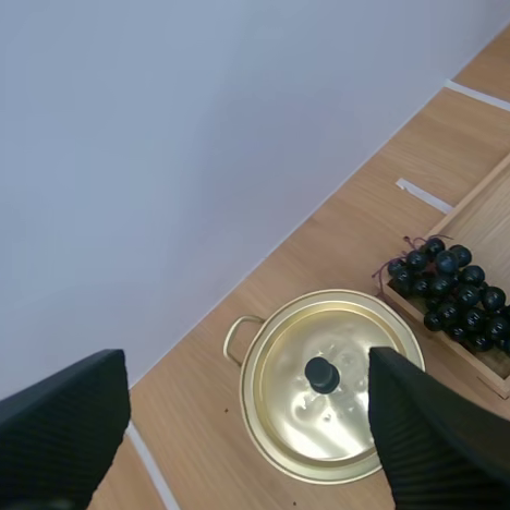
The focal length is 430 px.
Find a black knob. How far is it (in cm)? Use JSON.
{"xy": [322, 373], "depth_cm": 35.4}
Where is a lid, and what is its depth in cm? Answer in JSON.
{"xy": [304, 398], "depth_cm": 37.4}
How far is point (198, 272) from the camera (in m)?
0.494
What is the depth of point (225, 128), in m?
0.402
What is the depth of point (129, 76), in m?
0.319
